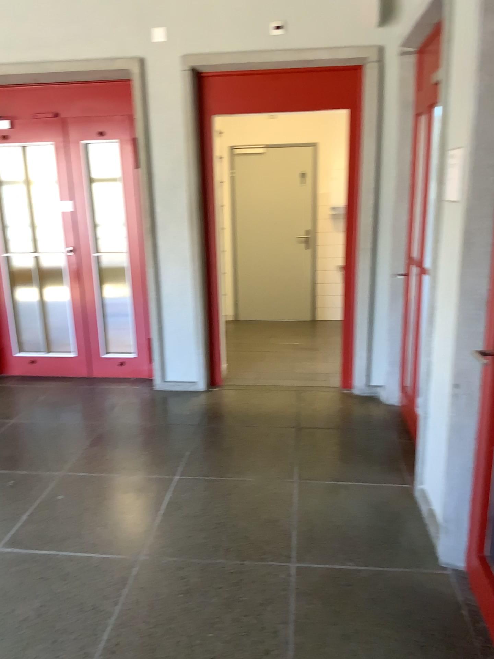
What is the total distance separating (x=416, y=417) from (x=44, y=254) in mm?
3238

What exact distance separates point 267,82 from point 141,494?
9.46ft

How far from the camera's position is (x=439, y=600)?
2.11m

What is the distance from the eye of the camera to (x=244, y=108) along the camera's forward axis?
391 centimetres

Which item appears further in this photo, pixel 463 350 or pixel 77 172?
pixel 77 172

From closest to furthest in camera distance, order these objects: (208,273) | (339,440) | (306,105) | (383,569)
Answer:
(383,569), (339,440), (306,105), (208,273)

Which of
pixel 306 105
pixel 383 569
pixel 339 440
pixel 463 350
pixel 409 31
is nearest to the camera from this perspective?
pixel 463 350

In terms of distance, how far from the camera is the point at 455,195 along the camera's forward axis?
1981 millimetres

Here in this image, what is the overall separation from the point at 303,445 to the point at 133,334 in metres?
1.86

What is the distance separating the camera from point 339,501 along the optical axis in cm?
279

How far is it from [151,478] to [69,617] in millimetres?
1015

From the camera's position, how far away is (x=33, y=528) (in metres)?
2.62

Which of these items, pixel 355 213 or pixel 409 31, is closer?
pixel 409 31

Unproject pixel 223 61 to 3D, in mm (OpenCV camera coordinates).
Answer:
(-153, -1802, 3779)

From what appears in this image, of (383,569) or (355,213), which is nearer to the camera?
(383,569)

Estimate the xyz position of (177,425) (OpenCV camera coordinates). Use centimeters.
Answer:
(-47, 70, 374)

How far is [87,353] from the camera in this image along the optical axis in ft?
15.4

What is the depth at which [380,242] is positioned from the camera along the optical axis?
13.1 feet

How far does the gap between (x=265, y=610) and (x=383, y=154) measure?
9.87 ft

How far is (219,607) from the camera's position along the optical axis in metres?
2.11

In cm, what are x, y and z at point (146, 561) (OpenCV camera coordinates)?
(-43, 104, 238)

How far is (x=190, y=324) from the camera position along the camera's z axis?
426 centimetres

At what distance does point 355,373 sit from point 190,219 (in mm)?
1735
